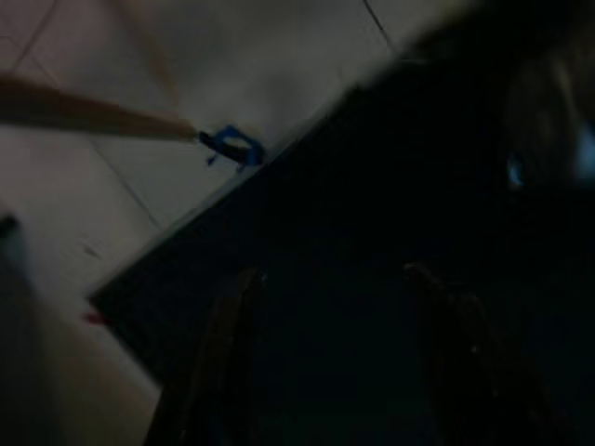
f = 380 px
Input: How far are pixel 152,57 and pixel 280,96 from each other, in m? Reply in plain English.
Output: The distance separating pixel 152,57 and pixel 280,96 is roughly 0.220 meters.
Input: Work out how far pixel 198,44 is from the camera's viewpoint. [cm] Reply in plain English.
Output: Pixel 198,44 lies at roughly 57.8 centimeters from the camera.
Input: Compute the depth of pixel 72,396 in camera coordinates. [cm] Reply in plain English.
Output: The camera sees pixel 72,396 at a depth of 88.4 centimeters.
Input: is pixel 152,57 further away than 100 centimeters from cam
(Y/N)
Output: N
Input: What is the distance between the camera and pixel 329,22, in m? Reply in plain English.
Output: From the lens, pixel 329,22 is about 0.524 meters away.
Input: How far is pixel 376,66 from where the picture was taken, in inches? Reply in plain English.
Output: Pixel 376,66 has a depth from the camera of 20.5 inches.
